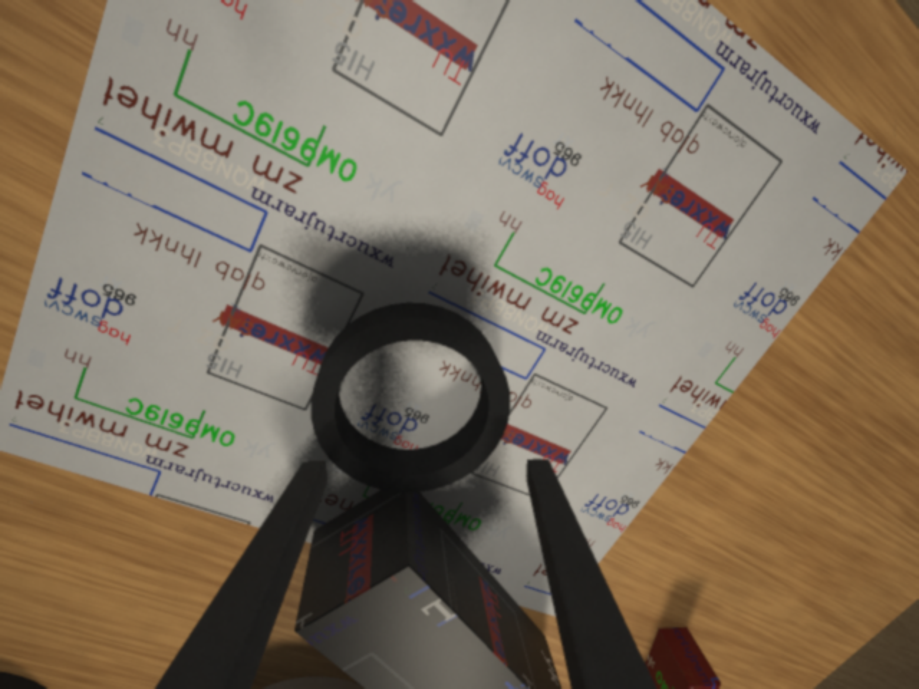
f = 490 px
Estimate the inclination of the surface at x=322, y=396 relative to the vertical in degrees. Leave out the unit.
90
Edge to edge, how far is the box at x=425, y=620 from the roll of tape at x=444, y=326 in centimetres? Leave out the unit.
0.6
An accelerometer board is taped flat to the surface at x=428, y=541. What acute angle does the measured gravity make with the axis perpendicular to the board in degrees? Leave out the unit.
90
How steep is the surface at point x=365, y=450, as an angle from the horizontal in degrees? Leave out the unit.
90
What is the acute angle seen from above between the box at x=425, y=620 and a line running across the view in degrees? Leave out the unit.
58
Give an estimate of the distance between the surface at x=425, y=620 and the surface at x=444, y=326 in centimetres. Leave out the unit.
14.3
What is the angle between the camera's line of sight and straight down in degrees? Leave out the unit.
24
